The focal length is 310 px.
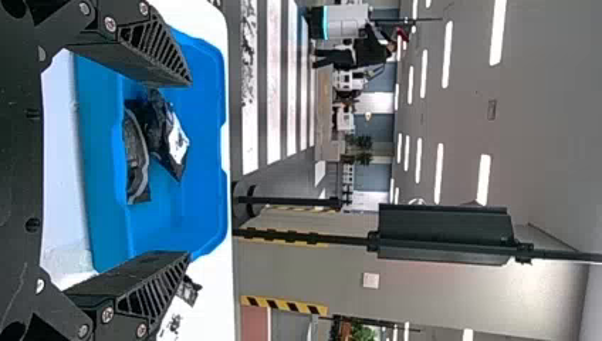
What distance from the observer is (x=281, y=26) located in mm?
3852

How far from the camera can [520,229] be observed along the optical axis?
2.839 metres

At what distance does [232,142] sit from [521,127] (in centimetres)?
305.3

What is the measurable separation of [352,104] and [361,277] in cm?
851.6

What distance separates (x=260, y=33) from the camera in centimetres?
313.3

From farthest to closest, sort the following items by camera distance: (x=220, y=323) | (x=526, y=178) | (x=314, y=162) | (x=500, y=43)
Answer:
1. (x=314, y=162)
2. (x=500, y=43)
3. (x=526, y=178)
4. (x=220, y=323)

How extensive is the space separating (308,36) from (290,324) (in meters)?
5.025

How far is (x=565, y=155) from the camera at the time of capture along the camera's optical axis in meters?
2.559

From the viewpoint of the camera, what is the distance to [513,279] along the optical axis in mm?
2346

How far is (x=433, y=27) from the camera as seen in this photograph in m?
7.577

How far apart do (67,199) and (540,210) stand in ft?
11.765

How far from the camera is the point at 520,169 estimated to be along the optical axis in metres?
3.255

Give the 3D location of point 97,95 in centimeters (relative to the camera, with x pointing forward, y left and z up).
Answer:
(30.0, 20.1, 7.2)

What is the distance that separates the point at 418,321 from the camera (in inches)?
99.69

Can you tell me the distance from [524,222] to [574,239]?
2.377 ft

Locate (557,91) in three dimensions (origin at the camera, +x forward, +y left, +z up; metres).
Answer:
(2.726, -2.292, 0.697)

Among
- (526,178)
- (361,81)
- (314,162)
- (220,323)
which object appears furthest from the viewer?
(361,81)

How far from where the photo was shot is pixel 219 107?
508mm

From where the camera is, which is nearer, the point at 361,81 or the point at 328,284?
the point at 328,284

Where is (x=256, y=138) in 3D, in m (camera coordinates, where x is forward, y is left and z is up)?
(3.145, 0.461, 0.315)

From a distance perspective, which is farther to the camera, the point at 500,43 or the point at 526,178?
the point at 500,43

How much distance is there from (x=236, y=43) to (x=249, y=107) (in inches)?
22.97

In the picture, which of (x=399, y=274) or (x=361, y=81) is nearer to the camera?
(x=399, y=274)
